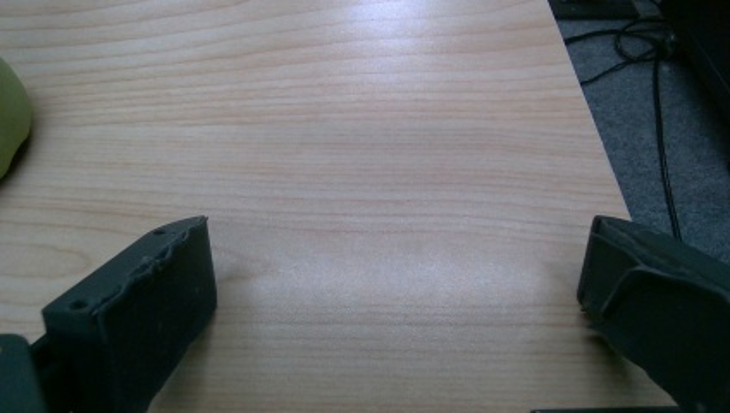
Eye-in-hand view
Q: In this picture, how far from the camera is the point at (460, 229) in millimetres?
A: 113 mm
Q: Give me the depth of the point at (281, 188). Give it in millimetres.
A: 122 mm
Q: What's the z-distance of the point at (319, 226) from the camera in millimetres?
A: 115 mm
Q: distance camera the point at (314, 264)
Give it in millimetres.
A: 109 mm
